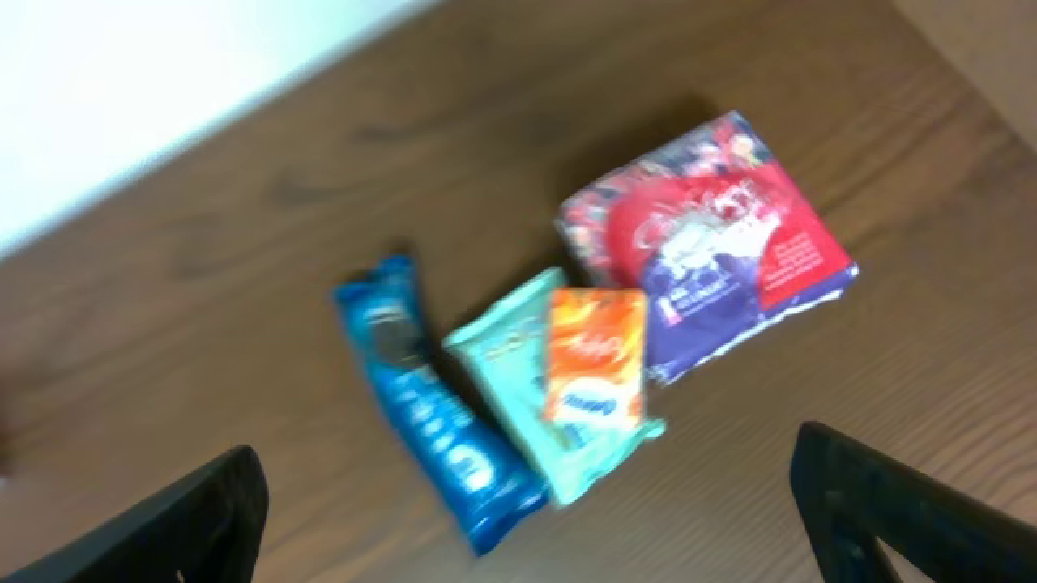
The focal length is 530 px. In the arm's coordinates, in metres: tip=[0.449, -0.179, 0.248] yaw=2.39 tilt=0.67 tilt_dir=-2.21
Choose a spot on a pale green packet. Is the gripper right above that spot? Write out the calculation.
Pale green packet: pixel (574, 452)
Where the gripper would land: (546, 436)
Offset right in the picture ≈ 0.017 m
Offset up in the picture ≈ -0.009 m
Picture right, in the arm's axes = (cos(yaw), sin(yaw)) = (cos(2.39), sin(2.39)) = (-0.731, 0.683)
Picture up, in the arm's axes = (-sin(yaw), cos(yaw)) = (-0.683, -0.731)
Move = offset right * picture right + offset up * picture up = 0.017 * (-0.731, 0.683) + (-0.009) * (-0.683, -0.731) = (-0.006, 0.018) m
New position = tip + move = (0.449, -0.179) + (-0.006, 0.018) = (0.443, -0.161) m
Length of the move = sqrt((-0.006)^2 + 0.018^2) = 0.019 m
Lined up (within 0.02 m)? 0.019 < 0.02, so yes
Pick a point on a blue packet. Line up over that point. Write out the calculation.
Blue packet: pixel (491, 488)
Where the gripper would land: (546, 436)
Offset right in the picture ≈ -0.033 m
Offset up in the picture ≈ -0.031 m
Picture right, in the arm's axes = (cos(yaw), sin(yaw)) = (cos(2.39), sin(2.39)) = (-0.731, 0.683)
Picture up, in the arm's axes = (-sin(yaw), cos(yaw)) = (-0.683, -0.731)
Move = offset right * picture right + offset up * picture up = -0.033 * (-0.731, 0.683) + (-0.031) * (-0.683, -0.731) = (0.045, 0.000) m
New position = tip + move = (0.449, -0.179) + (0.045, 0.000) = (0.494, -0.179) m
Length of the move = sqrt(0.045^2 + 0.000^2) = 0.045 m
Lined up before the move (within 0.02 m)? 0.045 >= 0.02, so no
